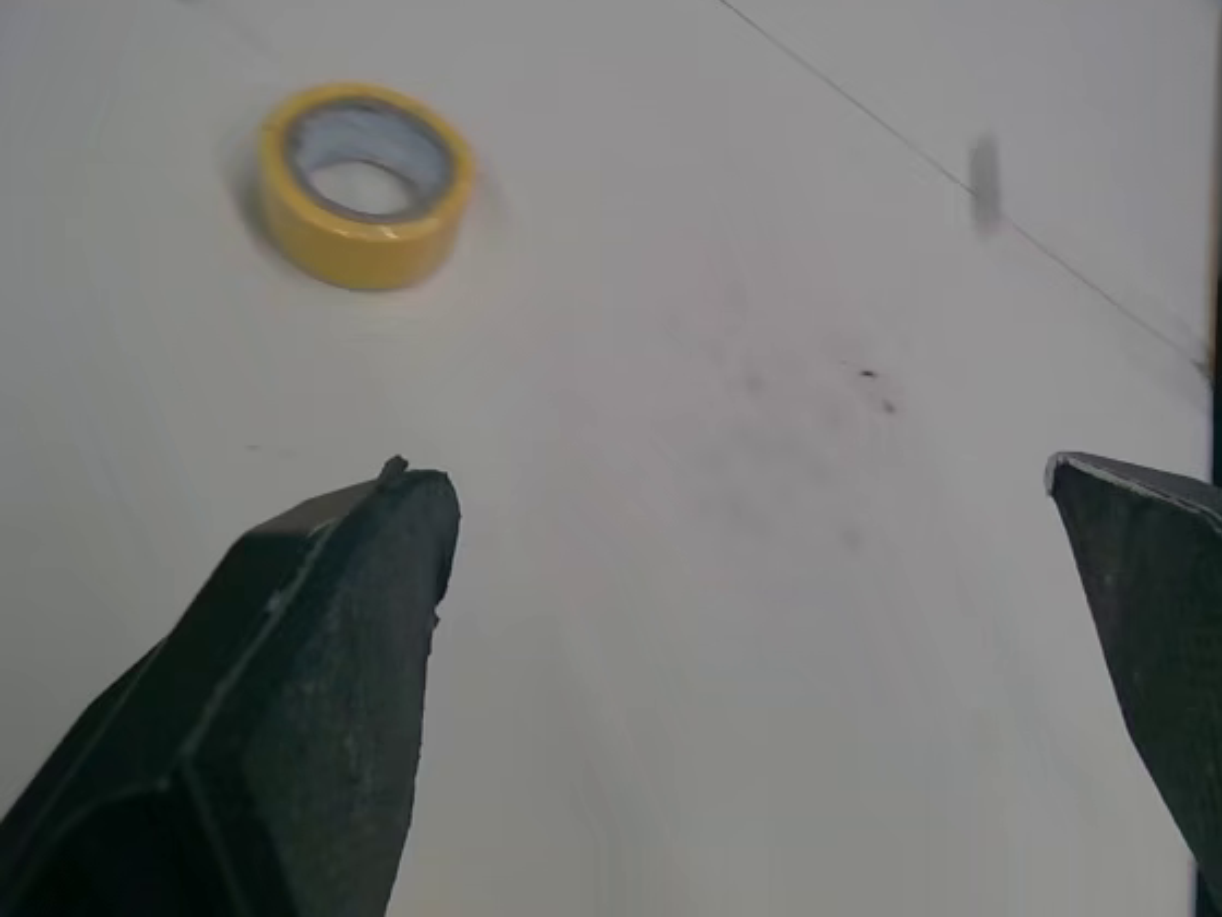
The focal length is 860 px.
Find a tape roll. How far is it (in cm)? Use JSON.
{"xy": [332, 125], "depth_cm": 19.3}
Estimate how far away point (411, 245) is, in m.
0.187
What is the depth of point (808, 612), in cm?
20.6
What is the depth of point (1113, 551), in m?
0.087
